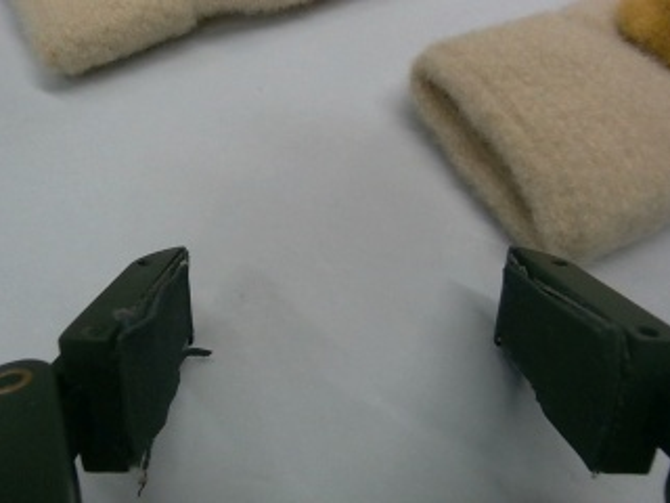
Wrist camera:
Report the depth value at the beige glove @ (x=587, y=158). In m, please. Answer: 0.112 meters.
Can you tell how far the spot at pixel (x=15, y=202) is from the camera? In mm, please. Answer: 123 millimeters.
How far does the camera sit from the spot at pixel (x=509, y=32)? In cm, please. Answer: 13.2 centimeters.
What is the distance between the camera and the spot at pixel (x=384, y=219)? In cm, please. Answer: 12.6 centimeters.
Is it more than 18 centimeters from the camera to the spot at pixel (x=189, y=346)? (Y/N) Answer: N.
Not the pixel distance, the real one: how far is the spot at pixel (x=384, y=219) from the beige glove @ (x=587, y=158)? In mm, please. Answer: 51 millimeters.
